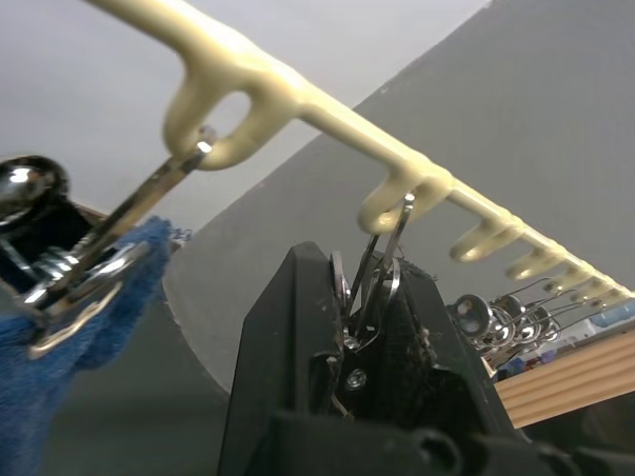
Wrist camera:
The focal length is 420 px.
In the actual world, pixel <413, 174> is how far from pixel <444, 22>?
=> 87.3cm
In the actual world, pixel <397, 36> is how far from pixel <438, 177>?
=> 82.8cm
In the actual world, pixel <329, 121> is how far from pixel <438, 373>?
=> 5.0cm
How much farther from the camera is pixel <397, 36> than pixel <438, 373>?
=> 75.2cm
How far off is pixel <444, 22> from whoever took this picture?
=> 82.1cm
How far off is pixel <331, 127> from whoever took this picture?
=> 8.2cm
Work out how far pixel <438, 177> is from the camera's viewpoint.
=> 9.4cm
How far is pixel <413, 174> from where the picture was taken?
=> 9.1cm
